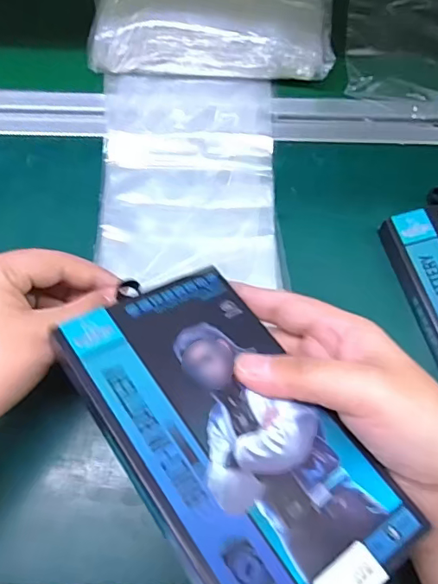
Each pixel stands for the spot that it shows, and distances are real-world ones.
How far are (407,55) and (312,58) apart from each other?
0.311 feet

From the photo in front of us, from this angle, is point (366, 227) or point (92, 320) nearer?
point (92, 320)

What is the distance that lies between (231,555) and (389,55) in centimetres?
39.6

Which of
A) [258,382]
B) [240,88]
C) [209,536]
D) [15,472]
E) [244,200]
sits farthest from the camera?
[240,88]

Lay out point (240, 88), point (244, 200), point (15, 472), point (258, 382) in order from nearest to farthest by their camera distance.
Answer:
1. point (258, 382)
2. point (15, 472)
3. point (244, 200)
4. point (240, 88)

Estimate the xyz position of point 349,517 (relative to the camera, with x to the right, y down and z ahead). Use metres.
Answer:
(0.054, 0.093, 0.209)

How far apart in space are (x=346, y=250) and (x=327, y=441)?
0.548ft

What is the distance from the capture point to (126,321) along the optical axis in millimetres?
246

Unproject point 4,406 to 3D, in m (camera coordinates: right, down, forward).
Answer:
(-0.099, 0.053, 0.235)

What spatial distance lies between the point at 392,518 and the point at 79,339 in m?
0.156

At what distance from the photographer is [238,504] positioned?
20.2 cm

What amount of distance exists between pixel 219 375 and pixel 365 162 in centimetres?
22.8

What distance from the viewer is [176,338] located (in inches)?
9.73

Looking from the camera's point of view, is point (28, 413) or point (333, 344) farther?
point (28, 413)

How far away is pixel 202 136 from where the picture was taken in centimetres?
37.9

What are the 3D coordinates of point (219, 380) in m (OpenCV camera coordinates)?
(0.000, 0.041, 0.237)

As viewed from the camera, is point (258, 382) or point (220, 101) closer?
point (258, 382)

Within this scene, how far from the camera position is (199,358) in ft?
0.796

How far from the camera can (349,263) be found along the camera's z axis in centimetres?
35.7

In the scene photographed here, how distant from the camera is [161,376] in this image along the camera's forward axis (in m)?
0.232

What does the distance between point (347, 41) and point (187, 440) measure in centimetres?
36.1

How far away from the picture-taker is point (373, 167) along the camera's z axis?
0.388 meters

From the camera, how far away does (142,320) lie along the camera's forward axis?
24.8cm
